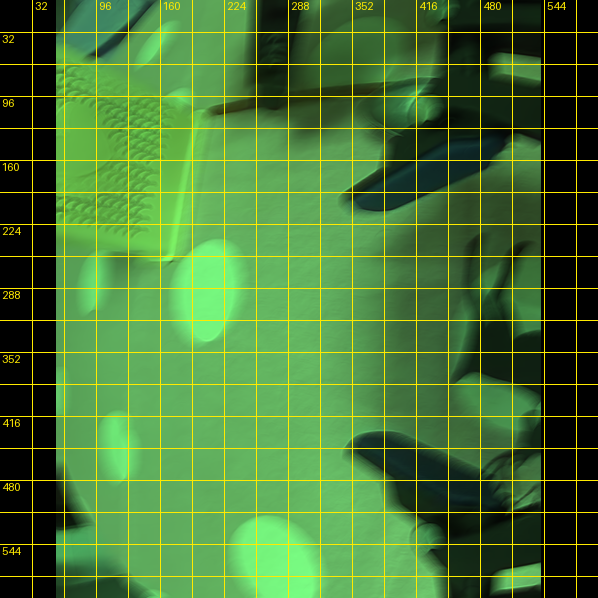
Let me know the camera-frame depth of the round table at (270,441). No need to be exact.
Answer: 20cm
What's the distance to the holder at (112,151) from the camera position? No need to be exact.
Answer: 22cm
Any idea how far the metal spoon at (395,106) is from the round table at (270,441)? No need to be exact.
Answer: 19cm
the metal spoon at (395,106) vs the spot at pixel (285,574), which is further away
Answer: the spot at pixel (285,574)
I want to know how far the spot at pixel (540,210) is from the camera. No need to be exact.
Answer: 13cm
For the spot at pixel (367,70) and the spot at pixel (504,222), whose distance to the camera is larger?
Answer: the spot at pixel (367,70)
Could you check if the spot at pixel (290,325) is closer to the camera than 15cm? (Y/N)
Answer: N
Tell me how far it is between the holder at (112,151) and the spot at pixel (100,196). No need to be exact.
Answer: 3cm
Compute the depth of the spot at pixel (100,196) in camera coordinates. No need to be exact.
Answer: 22cm
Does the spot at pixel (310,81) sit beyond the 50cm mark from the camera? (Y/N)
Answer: N
